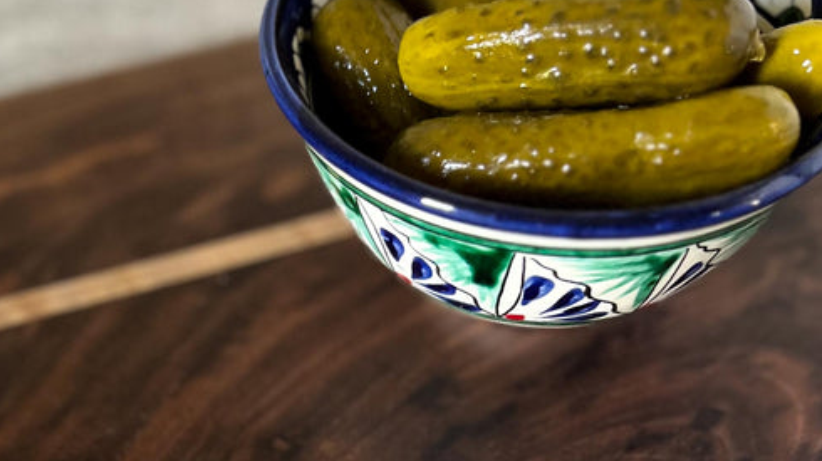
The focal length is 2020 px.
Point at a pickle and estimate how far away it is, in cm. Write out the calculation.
Pixel: (604, 150)
Edge pixels: (386, 163), (795, 139)
Size in the image = sqrt((795 - 386)**2 + (163 - 139)**2) = 410 px
Physical size ~ 9.0 cm
Distance = focal length * physical size / size in the image = 2020 * 9.0 / 410 = 44.3 cm
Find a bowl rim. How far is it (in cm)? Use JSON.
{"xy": [581, 220], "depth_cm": 42.8}
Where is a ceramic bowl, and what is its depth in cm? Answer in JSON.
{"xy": [562, 242], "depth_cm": 43.3}
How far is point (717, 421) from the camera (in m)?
0.48
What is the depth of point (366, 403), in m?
0.49
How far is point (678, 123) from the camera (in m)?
0.44
